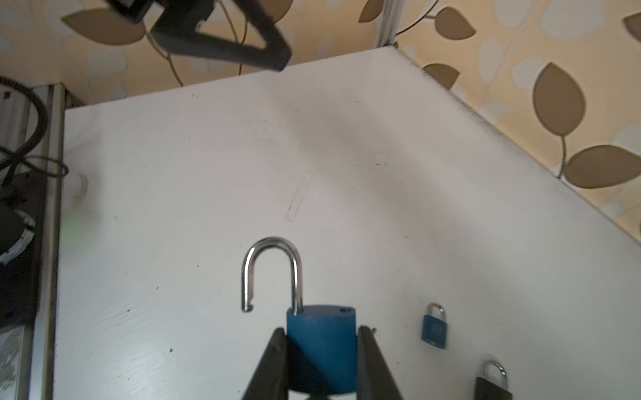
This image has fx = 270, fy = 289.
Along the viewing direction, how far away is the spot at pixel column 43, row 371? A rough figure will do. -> ~0.25 m
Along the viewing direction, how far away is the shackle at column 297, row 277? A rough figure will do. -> ~0.10 m
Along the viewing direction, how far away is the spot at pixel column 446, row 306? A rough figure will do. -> ~0.31 m
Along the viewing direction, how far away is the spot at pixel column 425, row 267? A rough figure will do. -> ~0.34 m
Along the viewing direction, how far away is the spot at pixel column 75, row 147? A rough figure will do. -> ~0.40 m
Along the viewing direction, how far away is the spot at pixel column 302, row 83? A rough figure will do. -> ~0.55 m
